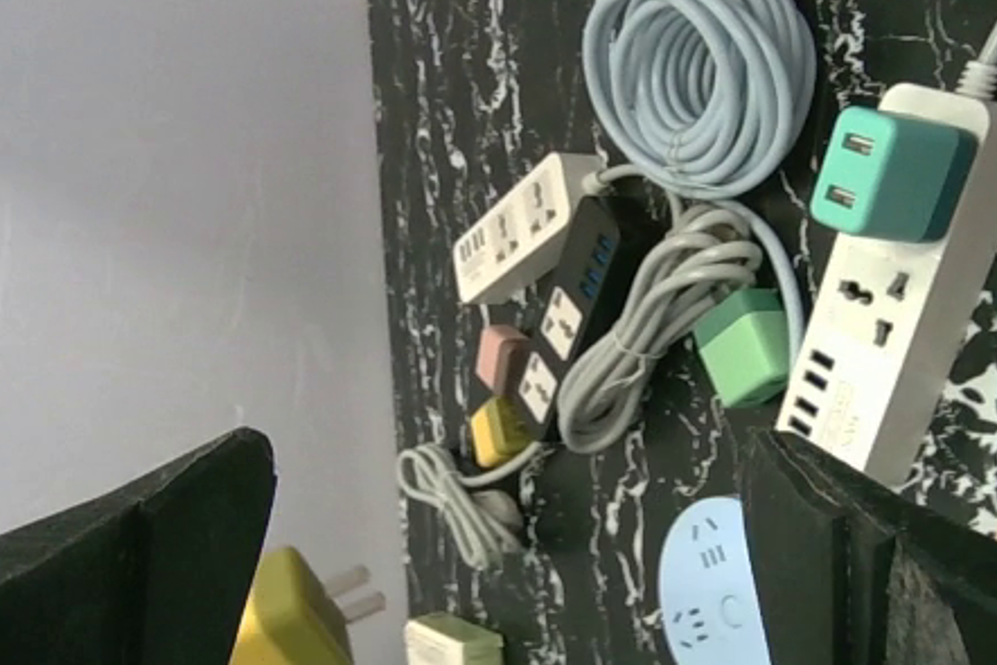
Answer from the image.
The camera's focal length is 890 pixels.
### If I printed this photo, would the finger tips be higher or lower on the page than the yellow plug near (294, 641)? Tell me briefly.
The finger tips are higher in the photo.

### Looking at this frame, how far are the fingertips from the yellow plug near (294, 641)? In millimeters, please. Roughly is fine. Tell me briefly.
Close to 129 mm.

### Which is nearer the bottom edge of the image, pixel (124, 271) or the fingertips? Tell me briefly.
The fingertips are nearer the bottom of the image than pixel (124, 271).

